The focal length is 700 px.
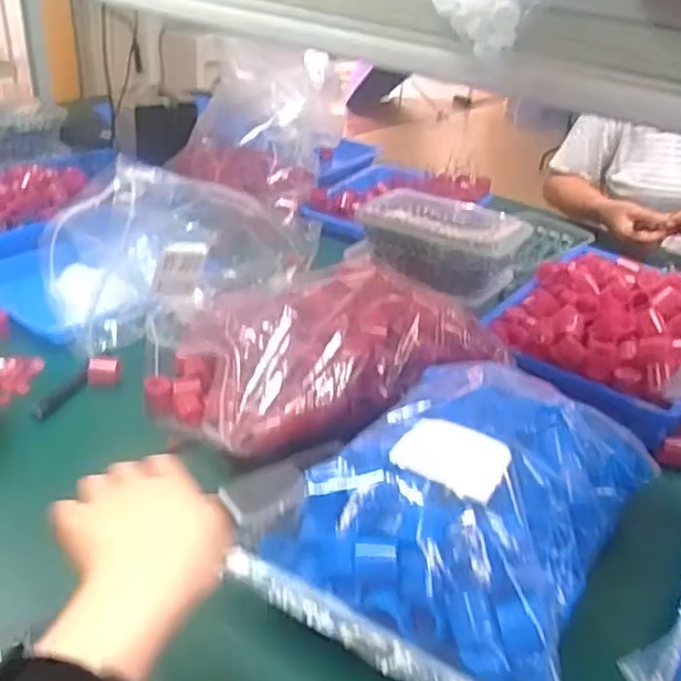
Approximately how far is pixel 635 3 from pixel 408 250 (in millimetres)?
480

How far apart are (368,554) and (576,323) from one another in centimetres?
42.8

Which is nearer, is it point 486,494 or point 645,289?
point 486,494

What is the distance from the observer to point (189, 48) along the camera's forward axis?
244.7 centimetres

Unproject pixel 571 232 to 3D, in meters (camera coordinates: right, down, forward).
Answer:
(0.365, -0.171, 1.116)

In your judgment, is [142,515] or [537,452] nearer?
[142,515]

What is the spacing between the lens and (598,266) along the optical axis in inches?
35.47

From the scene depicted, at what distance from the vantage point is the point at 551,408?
0.593m

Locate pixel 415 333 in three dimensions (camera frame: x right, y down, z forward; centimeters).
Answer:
(7.8, -0.7, 73.5)

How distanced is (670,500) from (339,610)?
0.417 meters

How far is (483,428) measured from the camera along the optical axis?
565mm

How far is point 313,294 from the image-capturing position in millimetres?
807

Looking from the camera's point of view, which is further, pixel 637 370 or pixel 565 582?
pixel 637 370

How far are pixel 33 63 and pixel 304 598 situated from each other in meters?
1.454

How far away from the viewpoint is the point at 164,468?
444 millimetres

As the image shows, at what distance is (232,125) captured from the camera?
122.4cm

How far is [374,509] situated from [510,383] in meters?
0.188

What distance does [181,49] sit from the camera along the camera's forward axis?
249.1 centimetres

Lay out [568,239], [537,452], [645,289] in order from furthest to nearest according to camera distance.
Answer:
[568,239] > [645,289] > [537,452]

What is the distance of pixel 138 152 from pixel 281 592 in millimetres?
1022

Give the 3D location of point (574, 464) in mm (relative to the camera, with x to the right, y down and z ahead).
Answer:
(187, 99, 563)

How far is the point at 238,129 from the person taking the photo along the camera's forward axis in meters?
1.207

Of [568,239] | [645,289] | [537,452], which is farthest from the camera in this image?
[568,239]
